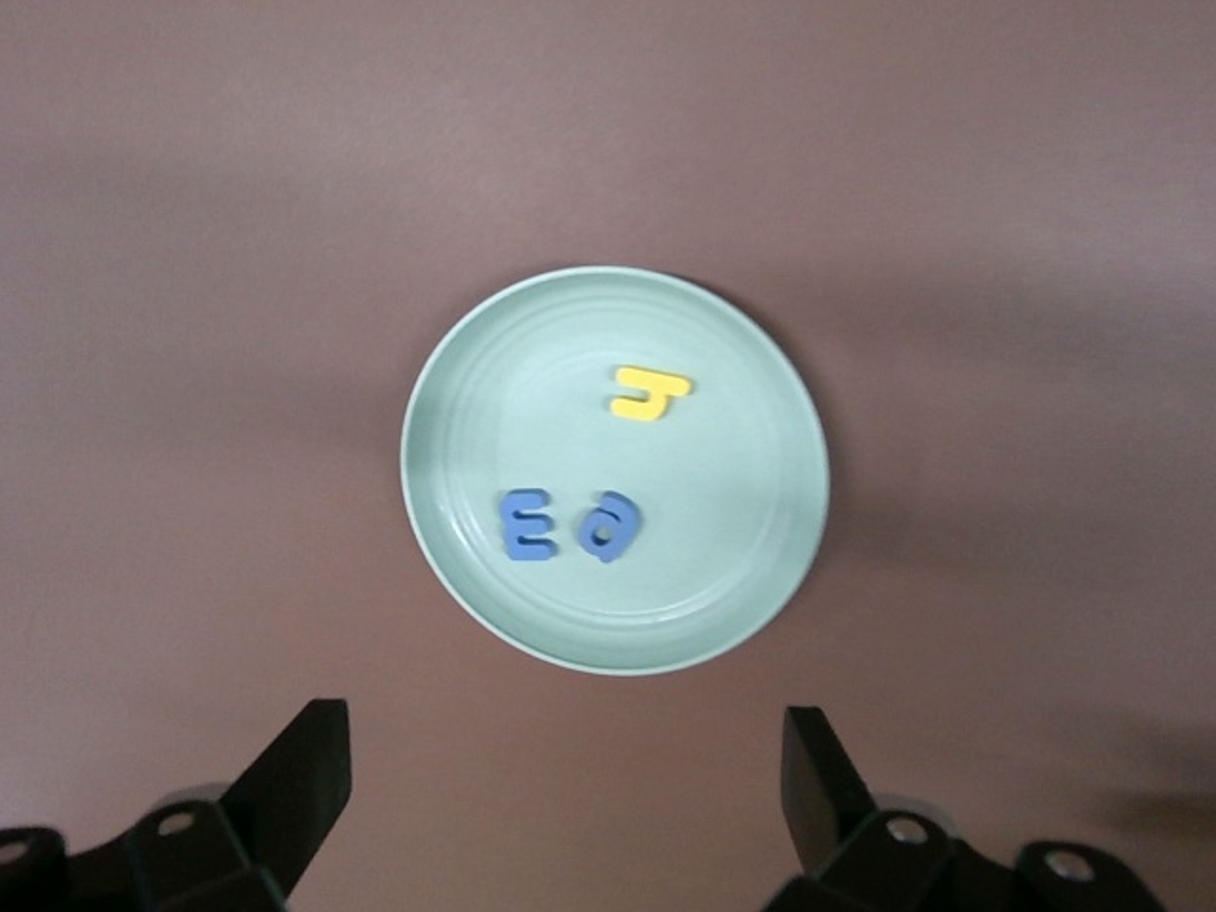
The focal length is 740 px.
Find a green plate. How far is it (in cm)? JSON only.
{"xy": [513, 413], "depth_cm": 36.1}
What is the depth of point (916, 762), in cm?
38.8
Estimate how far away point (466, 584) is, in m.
0.38
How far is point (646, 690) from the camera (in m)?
0.40
